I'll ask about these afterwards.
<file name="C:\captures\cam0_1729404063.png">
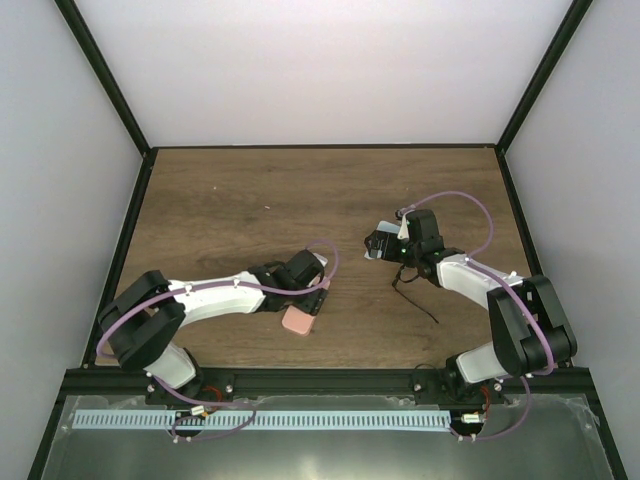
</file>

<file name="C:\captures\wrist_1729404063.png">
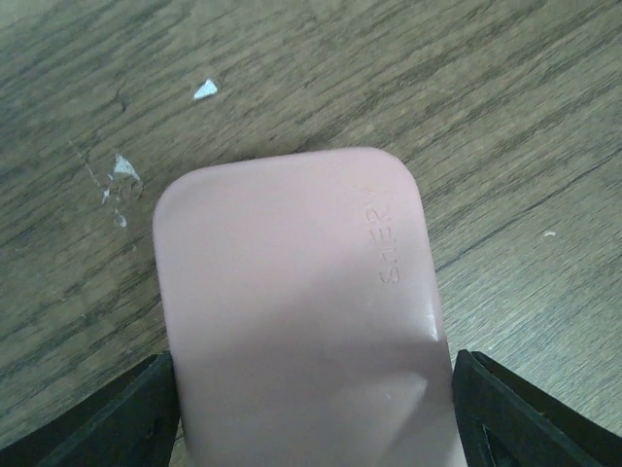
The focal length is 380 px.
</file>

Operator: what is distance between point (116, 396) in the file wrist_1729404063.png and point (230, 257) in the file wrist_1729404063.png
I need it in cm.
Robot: 3.7 cm
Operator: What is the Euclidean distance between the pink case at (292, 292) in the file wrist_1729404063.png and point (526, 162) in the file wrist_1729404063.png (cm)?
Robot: 9.7 cm
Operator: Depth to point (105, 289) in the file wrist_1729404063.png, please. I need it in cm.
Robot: 12.1 cm
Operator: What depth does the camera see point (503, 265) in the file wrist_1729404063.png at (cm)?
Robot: 12.9 cm
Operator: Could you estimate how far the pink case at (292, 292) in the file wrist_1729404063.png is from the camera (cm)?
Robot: 9.1 cm
